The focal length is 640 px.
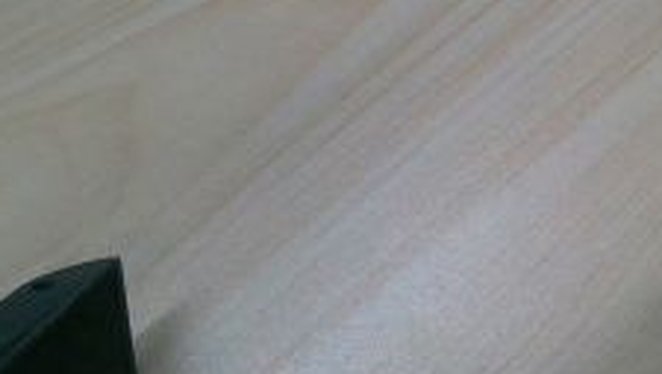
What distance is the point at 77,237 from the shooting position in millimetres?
140

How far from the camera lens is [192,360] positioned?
122 mm

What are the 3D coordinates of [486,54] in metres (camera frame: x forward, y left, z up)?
(0.154, -0.038, 0.032)

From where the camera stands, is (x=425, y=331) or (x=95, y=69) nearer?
(x=425, y=331)

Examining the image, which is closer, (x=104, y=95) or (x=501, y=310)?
(x=501, y=310)

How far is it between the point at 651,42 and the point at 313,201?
0.092 metres

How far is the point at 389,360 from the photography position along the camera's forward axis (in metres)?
0.115

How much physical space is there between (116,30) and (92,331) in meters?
0.107

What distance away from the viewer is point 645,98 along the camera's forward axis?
14.3 cm

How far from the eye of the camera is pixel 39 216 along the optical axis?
143mm

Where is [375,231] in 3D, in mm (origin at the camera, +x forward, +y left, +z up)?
(130, -9, -9)

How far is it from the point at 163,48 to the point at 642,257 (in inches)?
4.77

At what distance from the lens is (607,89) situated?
146 millimetres

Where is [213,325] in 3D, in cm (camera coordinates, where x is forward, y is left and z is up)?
(12.3, 2.2, -2.7)

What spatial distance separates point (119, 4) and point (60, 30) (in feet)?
0.053

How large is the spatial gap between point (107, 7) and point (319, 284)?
0.098 meters

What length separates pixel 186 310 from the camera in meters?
0.125

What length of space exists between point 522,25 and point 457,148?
0.137 ft

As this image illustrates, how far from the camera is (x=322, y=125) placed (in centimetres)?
14.6

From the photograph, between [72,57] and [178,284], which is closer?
[178,284]

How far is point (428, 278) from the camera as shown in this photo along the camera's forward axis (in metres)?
0.123
